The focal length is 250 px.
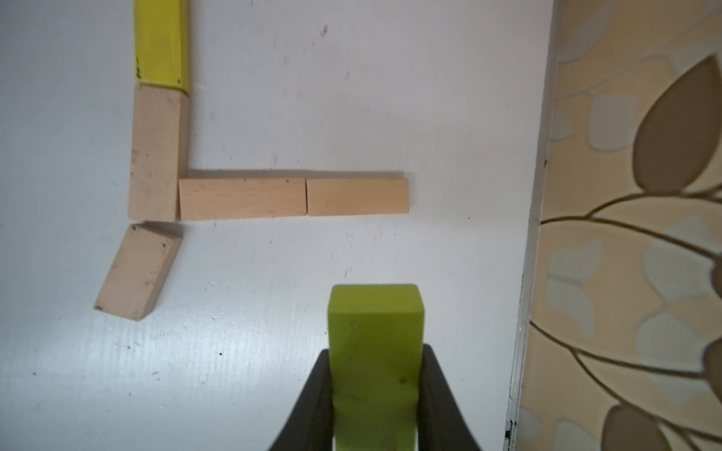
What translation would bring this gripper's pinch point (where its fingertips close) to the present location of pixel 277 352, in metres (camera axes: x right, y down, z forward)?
(-0.077, 0.056, 0.126)

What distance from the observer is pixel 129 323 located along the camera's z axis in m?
0.193

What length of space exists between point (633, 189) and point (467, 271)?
16.4cm

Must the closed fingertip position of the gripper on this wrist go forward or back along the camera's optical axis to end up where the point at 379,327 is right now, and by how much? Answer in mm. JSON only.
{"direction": "back", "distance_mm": 19}

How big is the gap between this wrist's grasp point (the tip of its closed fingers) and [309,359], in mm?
157

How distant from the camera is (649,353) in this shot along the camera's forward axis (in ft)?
0.685

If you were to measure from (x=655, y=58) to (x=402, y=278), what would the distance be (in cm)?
30.4

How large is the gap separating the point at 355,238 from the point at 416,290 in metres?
0.154

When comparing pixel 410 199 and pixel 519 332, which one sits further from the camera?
pixel 519 332

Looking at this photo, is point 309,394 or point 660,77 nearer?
point 309,394

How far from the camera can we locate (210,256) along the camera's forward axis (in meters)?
0.207

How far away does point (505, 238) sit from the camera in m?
0.293

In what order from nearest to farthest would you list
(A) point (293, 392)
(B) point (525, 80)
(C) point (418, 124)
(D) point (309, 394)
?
1. (D) point (309, 394)
2. (A) point (293, 392)
3. (C) point (418, 124)
4. (B) point (525, 80)

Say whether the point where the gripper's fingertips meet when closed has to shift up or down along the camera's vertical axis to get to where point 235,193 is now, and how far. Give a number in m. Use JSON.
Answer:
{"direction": "up", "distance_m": 0.072}

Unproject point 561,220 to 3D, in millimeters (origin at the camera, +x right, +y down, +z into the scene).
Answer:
(211, -2, 272)

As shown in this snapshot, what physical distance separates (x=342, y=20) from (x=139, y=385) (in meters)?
0.329

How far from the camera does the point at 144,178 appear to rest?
18.4 centimetres

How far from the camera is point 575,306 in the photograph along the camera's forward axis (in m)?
0.261

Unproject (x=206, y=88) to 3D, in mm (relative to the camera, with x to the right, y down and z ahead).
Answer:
(-127, -101, 204)

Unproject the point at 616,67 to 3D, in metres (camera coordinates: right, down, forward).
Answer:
(0.260, -0.148, 0.260)

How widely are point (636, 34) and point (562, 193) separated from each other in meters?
0.157

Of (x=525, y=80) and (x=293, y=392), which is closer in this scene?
(x=293, y=392)

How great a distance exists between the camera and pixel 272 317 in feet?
0.721

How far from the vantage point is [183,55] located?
0.186 metres

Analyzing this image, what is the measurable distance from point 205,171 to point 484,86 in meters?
0.291

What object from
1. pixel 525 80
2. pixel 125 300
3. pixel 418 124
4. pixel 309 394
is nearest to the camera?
pixel 309 394

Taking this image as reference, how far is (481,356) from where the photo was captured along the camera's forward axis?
11.20 inches
